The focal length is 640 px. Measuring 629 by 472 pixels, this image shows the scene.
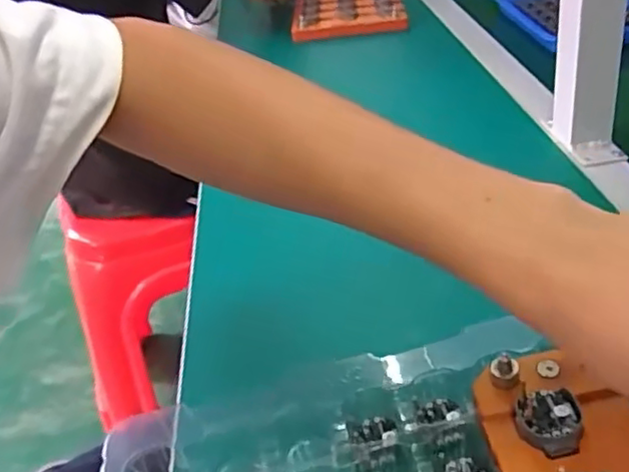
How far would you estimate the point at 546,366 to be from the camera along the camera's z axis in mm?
272

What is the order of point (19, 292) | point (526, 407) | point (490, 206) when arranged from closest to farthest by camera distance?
point (490, 206)
point (526, 407)
point (19, 292)

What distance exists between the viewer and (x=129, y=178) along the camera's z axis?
0.905 metres

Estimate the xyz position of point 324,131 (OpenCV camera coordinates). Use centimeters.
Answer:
(0.5, -4.2, 25.3)

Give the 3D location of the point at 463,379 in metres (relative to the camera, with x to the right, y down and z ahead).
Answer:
(0.075, 0.071, 0.315)

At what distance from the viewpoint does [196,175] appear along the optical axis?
305 millimetres

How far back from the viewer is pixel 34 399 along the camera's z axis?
144.1cm

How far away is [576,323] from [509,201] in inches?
1.90

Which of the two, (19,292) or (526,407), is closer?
(526,407)

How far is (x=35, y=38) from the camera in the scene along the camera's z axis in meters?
0.269

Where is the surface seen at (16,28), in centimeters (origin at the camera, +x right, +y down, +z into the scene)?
(-11.4, -8.2, 26.5)

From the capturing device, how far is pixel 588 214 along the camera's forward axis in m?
0.215

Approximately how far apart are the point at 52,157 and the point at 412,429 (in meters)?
0.201

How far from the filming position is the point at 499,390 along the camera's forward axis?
26.9 cm

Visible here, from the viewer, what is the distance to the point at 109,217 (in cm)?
99.1

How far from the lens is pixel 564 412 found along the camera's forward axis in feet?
0.824

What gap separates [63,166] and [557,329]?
0.214m

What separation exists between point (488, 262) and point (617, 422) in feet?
0.323

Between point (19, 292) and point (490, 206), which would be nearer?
point (490, 206)

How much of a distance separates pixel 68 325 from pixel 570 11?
1.399 metres

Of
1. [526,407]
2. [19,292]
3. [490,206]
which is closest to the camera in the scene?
[490,206]
